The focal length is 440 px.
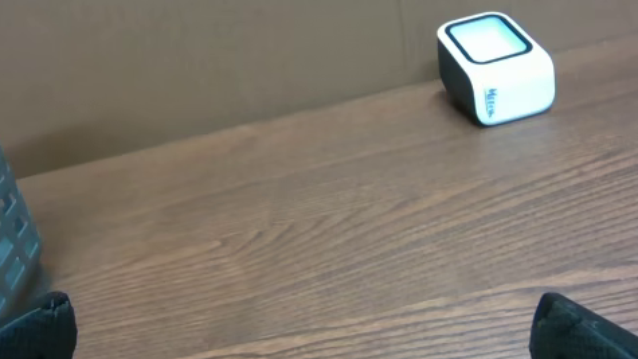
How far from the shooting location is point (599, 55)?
58.1 centimetres

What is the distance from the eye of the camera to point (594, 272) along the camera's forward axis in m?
0.30

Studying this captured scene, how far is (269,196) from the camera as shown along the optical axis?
454mm

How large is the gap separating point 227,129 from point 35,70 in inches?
11.05

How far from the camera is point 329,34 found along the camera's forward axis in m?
0.59

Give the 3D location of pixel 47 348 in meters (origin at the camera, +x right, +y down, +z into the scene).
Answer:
(-0.050, 0.031, 0.077)

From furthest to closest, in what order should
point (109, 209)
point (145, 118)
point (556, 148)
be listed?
point (145, 118)
point (109, 209)
point (556, 148)

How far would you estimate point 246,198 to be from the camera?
0.46 m

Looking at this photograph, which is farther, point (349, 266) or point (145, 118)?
point (145, 118)

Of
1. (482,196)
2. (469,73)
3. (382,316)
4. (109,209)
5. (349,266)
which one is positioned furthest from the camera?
(109,209)

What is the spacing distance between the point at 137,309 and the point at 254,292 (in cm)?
9.9

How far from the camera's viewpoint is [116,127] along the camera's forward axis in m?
0.63

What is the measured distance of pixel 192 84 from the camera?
610mm

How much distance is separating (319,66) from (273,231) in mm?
296

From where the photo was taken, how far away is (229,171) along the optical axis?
0.52 metres

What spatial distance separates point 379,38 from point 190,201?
13.14 inches

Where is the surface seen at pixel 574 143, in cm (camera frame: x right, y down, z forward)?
(24.3, -3.5, 42.7)

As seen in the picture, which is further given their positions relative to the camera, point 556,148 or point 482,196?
point 556,148

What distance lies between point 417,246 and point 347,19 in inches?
13.87

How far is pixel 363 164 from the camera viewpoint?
18.47 inches

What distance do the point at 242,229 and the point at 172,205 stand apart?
0.368 feet

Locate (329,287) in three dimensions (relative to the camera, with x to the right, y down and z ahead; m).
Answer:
(0.007, 0.081, 0.333)

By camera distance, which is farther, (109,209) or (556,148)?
(109,209)
